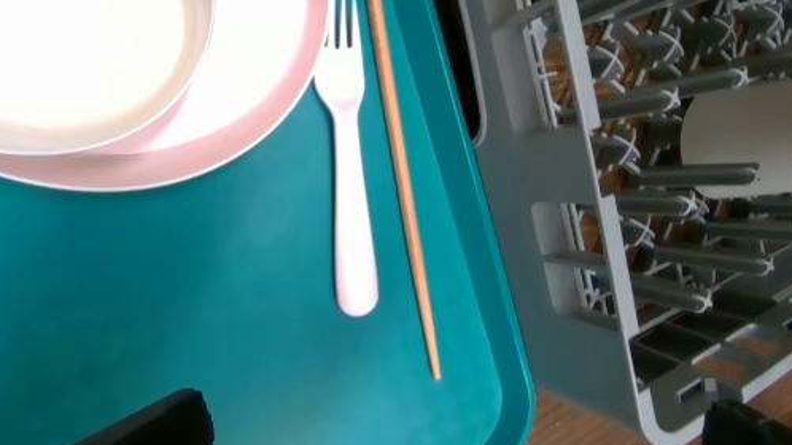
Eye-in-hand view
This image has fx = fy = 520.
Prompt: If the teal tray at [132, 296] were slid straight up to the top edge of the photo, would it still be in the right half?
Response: No.

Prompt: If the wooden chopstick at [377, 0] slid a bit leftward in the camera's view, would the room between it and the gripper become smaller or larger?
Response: Larger.

